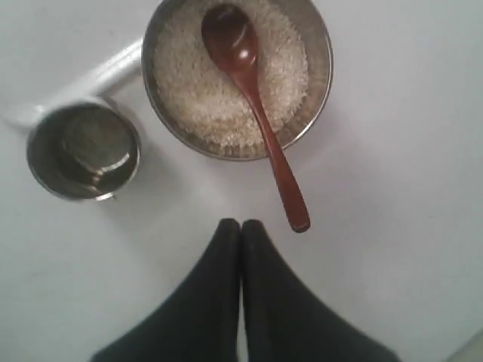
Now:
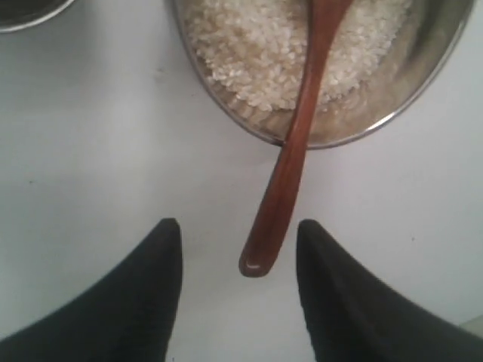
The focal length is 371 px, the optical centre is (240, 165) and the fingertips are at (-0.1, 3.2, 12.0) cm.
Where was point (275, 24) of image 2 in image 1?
[231, 104]
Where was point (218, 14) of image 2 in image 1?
[202, 121]
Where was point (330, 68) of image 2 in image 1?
[279, 99]
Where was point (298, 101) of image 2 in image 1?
[261, 130]
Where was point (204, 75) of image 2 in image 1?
[217, 149]
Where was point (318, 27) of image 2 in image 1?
[247, 92]
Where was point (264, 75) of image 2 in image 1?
[245, 128]
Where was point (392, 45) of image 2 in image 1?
[308, 61]
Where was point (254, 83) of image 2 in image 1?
[243, 135]
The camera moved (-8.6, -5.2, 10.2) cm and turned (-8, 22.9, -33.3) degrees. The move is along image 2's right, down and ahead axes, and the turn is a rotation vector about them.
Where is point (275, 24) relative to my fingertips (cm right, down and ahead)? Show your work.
Same point in image 1: (231, 104)
Lens distortion: small
Without the rotation = (231, 104) rotated by (8, -22.9, 33.3) degrees = (136, 5)
Disparity in x = 136 − 275 = -139 px
Pixels from centre = 136 − 240 = -104 px
Depth = (focal length × move right − pixels from centre × move ahead) / disparity = (371 × (-8.6) − (-104) × 10.2) / (-139) = (-3190.6 − (-1060.8)) / (-139) = -2129.8 / (-139) = 15.3 cm
Right of the camera = (x − centre x) × depth / focal length = (275 − 240) × 15.3 / 371 = 1.4 cm
Down from the camera = (y − centre y) × depth / focal length = (24 − 165) × 15.3 / 371 = -5.8 cm
Offset = (right, down, depth) − fingertips = (1.4, -5.8, 15.3) − (-0.1, 3.2, 12.0) = (1.5, -9.0, 3.3) cm
Between the fingers? no
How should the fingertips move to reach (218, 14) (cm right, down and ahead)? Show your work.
Same point in image 1: (202, 121)
Lens distortion: small
Without the rotation = (202, 121) rotated by (8, -22.9, 33.3) degrees = (96, -1)
Disparity in x = 96 − 218 = -122 px
Pixels from centre = 96 − 240 = -144 px
Depth = (focal length × move right − pixels from centre × move ahead) / disparity = (371 × (-8.6) − (-144) × 10.2) / (-122) = (-3190.6 − (-1468.8)) / (-122) = -1721.8 / (-122) = 14.1 cm
Right of the camera = (x − centre x) × depth / focal length = (218 − 240) × 14.1 / 371 = -0.8 cm
Down from the camera = (y − centre y) × depth / focal length = (14 − 165) × 14.1 / 371 = -5.7 cm
Offset = (right, down, depth) − fingertips = (-0.8, -5.7, 14.1) − (-0.1, 3.2, 12.0) = (-0.7, -8.9, 2.1) cm
Between the fingers? no
